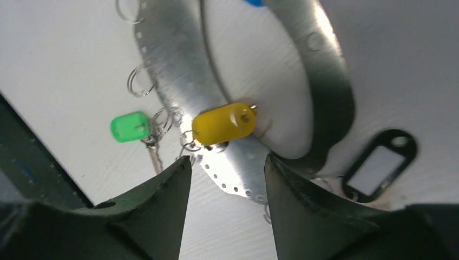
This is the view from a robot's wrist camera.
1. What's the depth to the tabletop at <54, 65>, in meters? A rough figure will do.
Roughly 0.22 meters from the viewpoint.
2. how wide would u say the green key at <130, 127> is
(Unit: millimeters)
That'd be about 23 millimeters.
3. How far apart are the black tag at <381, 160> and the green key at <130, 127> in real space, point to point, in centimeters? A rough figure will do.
Straight line: 18 centimeters.
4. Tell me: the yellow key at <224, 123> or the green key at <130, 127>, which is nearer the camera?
The yellow key is closest.
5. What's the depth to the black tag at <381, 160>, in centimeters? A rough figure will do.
The black tag at <381, 160> sits about 13 centimeters away.
